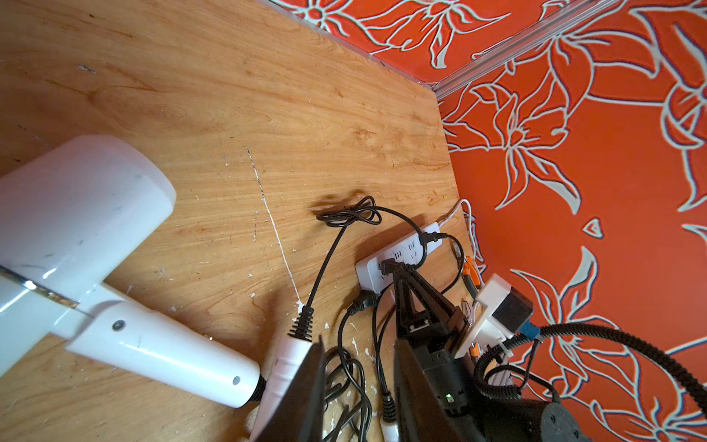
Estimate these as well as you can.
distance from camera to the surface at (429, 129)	0.628 meters
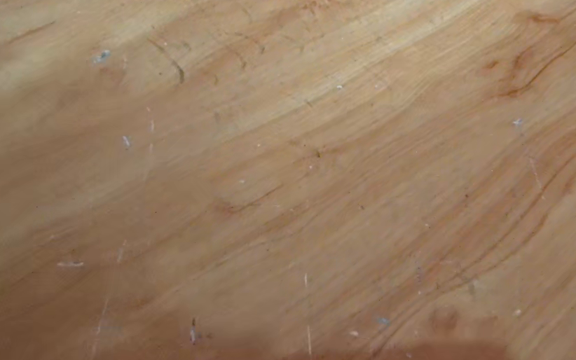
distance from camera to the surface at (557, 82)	0.191 meters
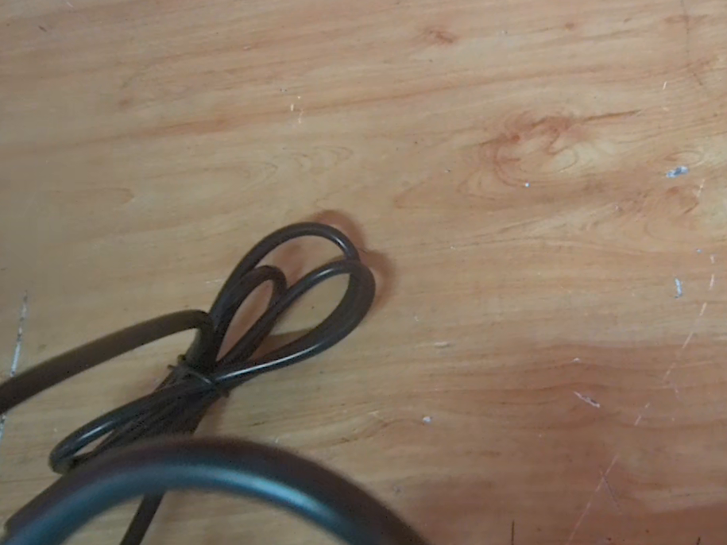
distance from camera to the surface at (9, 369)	0.239 meters
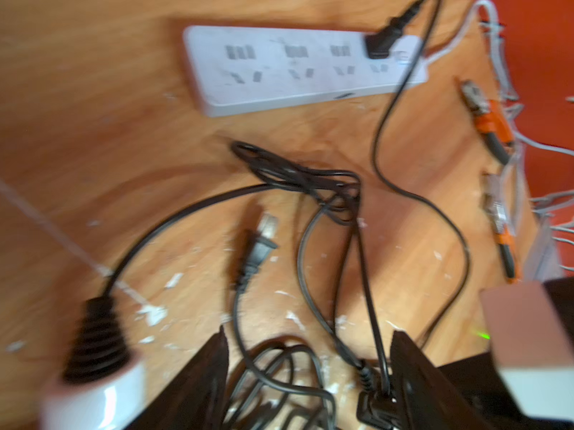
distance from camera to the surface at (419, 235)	0.271 meters
